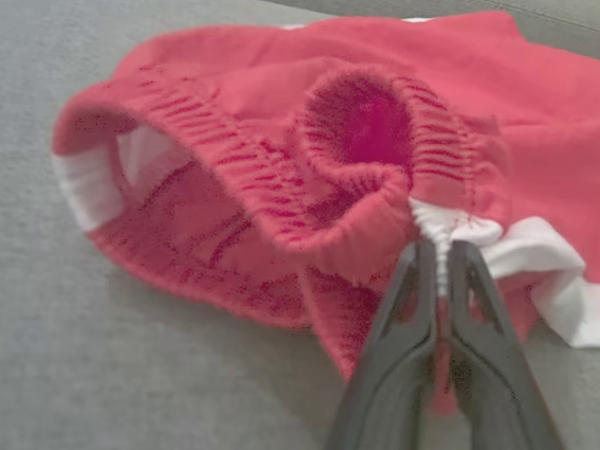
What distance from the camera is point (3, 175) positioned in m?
0.17

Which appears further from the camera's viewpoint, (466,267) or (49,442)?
(49,442)

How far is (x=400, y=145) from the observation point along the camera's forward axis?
113mm

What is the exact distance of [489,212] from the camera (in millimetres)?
105

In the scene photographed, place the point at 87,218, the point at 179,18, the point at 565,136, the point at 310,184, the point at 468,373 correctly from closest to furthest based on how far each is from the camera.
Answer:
the point at 468,373 < the point at 310,184 < the point at 87,218 < the point at 565,136 < the point at 179,18

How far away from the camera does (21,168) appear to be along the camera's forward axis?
17.2cm

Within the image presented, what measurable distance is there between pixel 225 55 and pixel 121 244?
6.4 centimetres

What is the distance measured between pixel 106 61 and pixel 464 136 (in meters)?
0.15

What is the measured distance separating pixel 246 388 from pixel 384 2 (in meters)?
0.38

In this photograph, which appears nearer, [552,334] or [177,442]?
[177,442]

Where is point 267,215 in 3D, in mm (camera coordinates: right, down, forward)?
(-6, -2, 106)

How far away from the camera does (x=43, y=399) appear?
0.429 ft

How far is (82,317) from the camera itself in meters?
0.14

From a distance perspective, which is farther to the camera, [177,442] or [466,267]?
[177,442]

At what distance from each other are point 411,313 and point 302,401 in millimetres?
64

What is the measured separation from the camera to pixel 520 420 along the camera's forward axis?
0.06 m

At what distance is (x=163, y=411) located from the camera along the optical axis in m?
0.13

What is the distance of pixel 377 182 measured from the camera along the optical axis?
107mm

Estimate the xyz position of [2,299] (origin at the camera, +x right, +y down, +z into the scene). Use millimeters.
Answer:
(-70, 18, 145)

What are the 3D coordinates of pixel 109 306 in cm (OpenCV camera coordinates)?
(-4.6, 2.0, 14.7)

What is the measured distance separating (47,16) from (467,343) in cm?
21.8

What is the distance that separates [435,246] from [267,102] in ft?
0.20

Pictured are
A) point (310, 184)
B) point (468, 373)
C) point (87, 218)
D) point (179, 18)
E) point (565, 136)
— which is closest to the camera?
point (468, 373)
